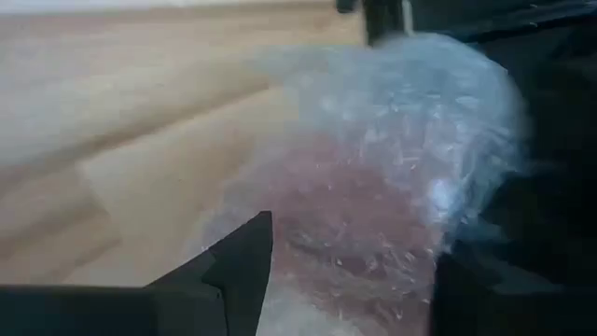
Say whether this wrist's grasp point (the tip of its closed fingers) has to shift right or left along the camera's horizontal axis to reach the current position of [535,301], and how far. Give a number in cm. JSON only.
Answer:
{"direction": "right", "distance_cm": 2.6}

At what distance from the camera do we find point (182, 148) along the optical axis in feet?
0.395

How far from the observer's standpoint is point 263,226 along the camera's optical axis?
3.56 inches

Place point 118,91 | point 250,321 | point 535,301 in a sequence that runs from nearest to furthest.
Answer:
point 535,301 < point 250,321 < point 118,91

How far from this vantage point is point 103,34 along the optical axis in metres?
0.098

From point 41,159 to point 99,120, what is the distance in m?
0.020

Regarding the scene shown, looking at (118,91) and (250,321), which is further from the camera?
(118,91)

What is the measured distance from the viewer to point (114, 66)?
0.331 ft

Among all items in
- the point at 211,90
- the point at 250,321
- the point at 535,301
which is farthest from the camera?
the point at 211,90

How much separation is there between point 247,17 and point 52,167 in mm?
112

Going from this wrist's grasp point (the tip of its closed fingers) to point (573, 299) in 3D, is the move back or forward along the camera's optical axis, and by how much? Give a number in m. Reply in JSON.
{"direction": "back", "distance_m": 0.068}

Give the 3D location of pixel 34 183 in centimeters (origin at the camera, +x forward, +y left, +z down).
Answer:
(8.4, 7.4, 0.4)

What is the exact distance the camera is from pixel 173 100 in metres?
0.118

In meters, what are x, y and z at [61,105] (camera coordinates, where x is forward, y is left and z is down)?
(0.089, 0.070, -0.019)

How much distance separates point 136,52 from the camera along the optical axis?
0.107 metres

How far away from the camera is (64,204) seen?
3.53 inches

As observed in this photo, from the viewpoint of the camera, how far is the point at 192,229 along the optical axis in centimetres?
12.4

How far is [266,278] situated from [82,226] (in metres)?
0.060

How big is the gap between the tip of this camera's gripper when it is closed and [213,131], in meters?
0.064

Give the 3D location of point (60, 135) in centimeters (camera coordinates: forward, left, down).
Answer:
(8.9, 7.1, -1.0)

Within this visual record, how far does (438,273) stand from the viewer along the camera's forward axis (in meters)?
0.073

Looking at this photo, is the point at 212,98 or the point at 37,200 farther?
the point at 212,98

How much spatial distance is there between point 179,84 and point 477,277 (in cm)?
11.7

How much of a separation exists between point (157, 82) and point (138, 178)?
0.037 metres

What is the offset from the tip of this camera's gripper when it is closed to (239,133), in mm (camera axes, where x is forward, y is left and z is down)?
(34, 39, -36)
